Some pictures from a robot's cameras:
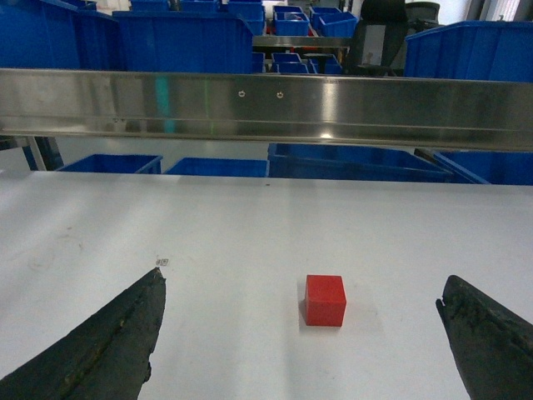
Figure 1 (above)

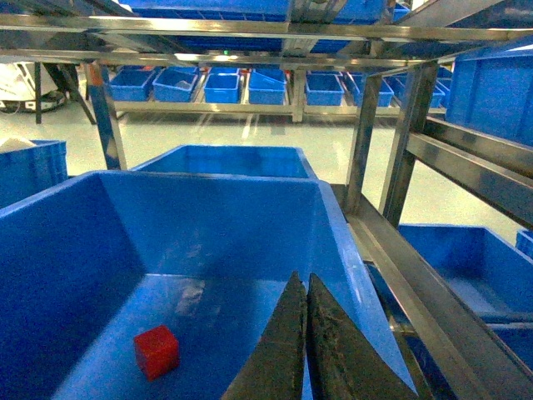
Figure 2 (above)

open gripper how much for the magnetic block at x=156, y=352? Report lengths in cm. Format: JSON {"answer_cm": 4.9}
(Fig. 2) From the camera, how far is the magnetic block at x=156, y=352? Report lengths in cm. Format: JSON {"answer_cm": 35.1}
